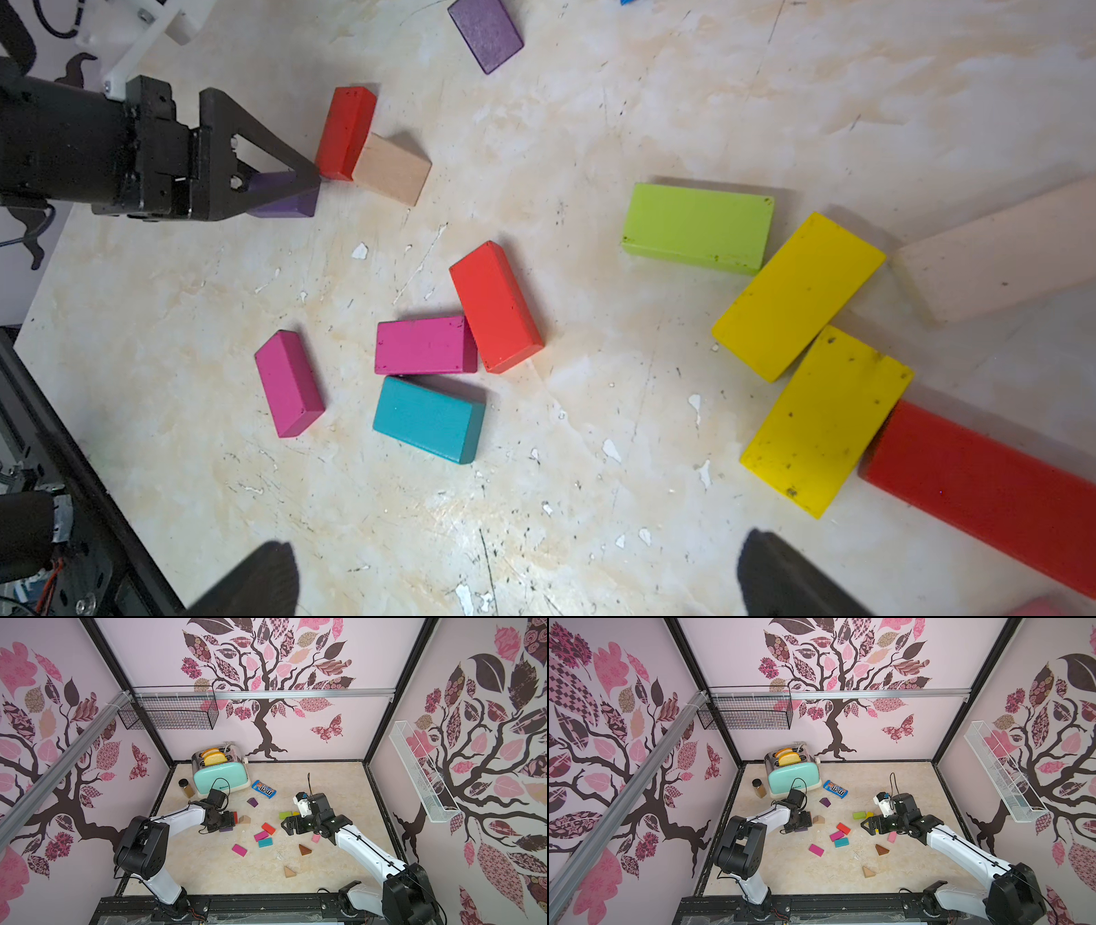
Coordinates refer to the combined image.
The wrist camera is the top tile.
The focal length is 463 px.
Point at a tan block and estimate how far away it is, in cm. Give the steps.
Location: (392, 167)
Opposite edges: (382, 193), (401, 145)
Size in pixels = √((401 − 382)² + (193 − 145)²) = 52 px
Real size ≈ 3.1 cm
Distance from the camera = focal length × real size ÷ size in pixels = 463 × 3.1 ÷ 52 = 27.6 cm
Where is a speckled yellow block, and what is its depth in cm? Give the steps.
Location: (826, 420)
Opposite edges: (779, 492), (870, 347)
Size in pixels = √((870 − 779)² + (492 − 347)²) = 171 px
Real size ≈ 6.0 cm
Distance from the camera = focal length × real size ÷ size in pixels = 463 × 6.0 ÷ 171 = 16.2 cm
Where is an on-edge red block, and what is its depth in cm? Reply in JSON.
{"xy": [344, 130], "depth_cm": 31.8}
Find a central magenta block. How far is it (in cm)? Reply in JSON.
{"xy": [423, 344], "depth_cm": 25.8}
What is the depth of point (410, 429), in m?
0.25
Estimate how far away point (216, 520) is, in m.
0.32
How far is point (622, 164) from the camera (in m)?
0.24
